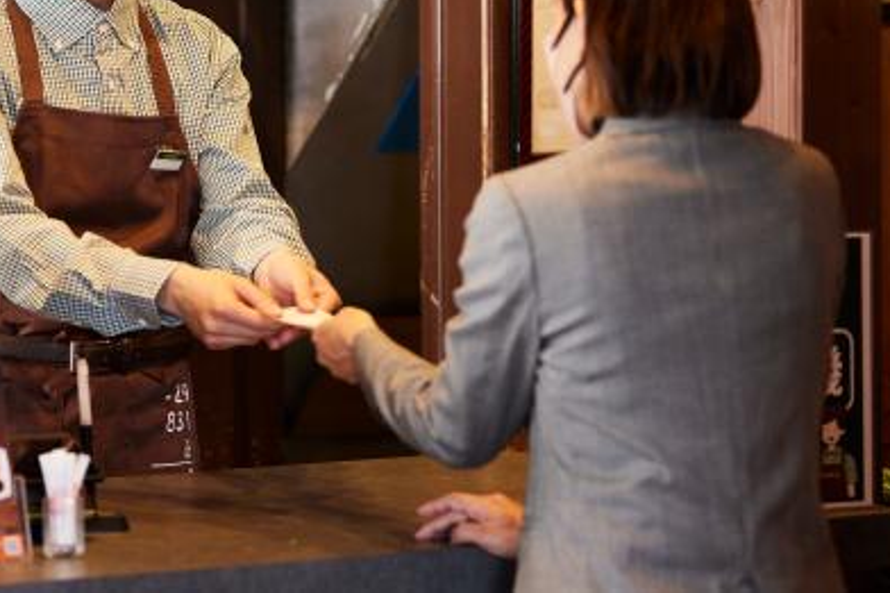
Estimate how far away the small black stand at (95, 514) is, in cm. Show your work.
Edges: (91, 426), (101, 533)
Actual size ≈ 12.2 cm
Apparent size = √((101 − 91)² + (533 − 426)²) = 107 px
Focal length ≈ 2200 px
Distance from the camera = focal length × actual size ÷ apparent size = 2200 × 12.2 ÷ 107 = 250.8 cm
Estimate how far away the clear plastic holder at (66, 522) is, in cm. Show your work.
Edges: (63, 494), (63, 558)
Actual size ≈ 6.8 cm
Apparent size = 558 − 494 = 64 px
Distance from the camera = focal length × actual size ÷ apparent size = 2200 × 6.8 ÷ 64 = 233.8 cm
